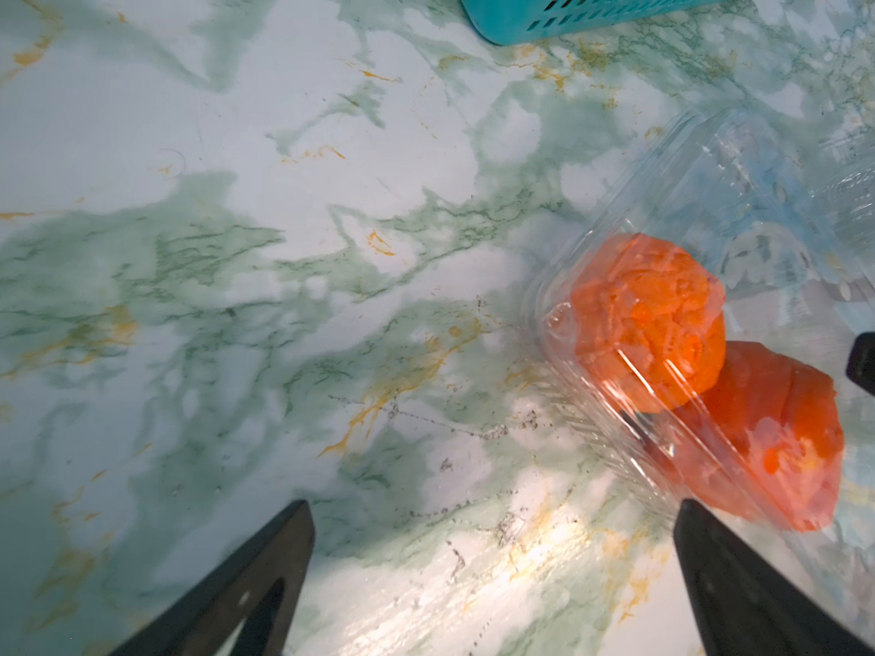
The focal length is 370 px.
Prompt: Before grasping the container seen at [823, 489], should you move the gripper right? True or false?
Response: true

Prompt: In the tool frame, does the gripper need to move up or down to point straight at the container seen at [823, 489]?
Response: down

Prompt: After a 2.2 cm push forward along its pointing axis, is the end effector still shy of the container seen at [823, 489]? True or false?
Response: true

